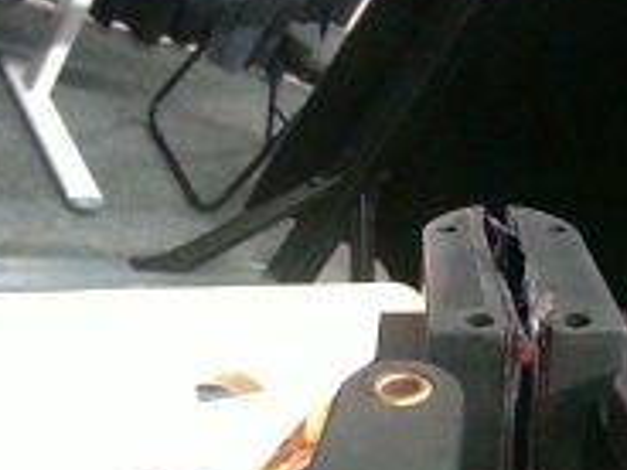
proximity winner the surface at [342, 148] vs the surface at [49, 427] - the surface at [49, 427]
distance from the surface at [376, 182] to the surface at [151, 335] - 1.15 m
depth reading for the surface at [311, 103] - 1.49 m
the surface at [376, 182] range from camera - 1.53 m
